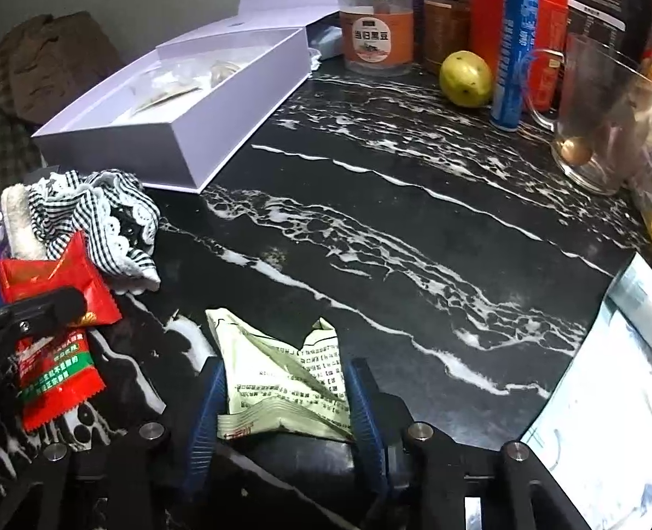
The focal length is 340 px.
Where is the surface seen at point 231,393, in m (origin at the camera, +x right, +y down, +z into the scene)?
(-0.032, 0.045, 0.108)

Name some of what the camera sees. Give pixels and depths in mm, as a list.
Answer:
- counter (403, 210): 195 mm
- flat packet (288, 379): 108 mm

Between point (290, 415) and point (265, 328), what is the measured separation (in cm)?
5.4

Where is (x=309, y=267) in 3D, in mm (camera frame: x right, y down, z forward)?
(-8, 1, 172)

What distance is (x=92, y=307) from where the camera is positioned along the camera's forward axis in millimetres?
146

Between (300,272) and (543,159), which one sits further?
(543,159)

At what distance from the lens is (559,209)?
19.2 cm

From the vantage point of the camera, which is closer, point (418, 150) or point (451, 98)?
point (418, 150)

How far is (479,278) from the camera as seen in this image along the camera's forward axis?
0.162 metres

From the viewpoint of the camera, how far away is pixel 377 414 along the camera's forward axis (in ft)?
0.281

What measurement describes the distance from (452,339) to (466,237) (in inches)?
2.58

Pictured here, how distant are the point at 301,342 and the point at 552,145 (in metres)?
0.257

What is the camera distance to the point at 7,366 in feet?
0.449

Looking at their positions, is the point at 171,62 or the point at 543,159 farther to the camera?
the point at 171,62

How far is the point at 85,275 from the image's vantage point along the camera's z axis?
0.142 meters

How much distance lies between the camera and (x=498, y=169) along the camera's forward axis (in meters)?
0.219

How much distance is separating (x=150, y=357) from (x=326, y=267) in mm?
100

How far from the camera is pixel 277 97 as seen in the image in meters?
0.285
